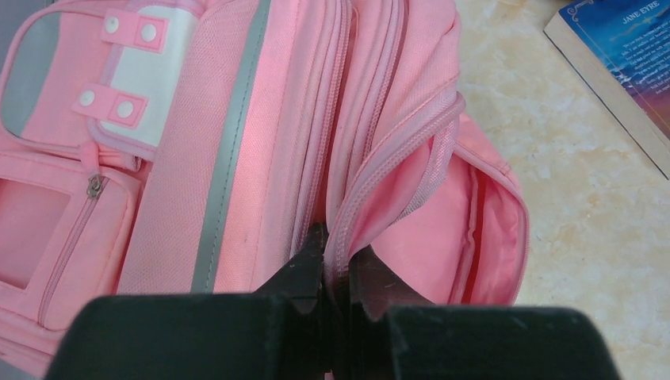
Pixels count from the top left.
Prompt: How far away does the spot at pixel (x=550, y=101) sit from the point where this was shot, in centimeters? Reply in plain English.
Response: It's about 37.1 cm away.

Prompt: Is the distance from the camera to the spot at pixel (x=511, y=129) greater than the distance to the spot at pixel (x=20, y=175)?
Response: Yes.

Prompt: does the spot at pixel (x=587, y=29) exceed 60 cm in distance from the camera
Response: No.

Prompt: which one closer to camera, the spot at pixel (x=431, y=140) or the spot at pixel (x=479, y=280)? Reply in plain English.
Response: The spot at pixel (x=431, y=140) is in front.

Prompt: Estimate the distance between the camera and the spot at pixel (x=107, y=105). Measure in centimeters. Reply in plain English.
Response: Maybe 26.0 cm.

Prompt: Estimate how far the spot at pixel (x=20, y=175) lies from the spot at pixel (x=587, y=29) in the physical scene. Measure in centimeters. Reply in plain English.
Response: Best guess: 54.0 cm.

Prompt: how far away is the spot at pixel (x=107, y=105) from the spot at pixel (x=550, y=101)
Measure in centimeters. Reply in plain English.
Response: Straight line: 42.7 cm.

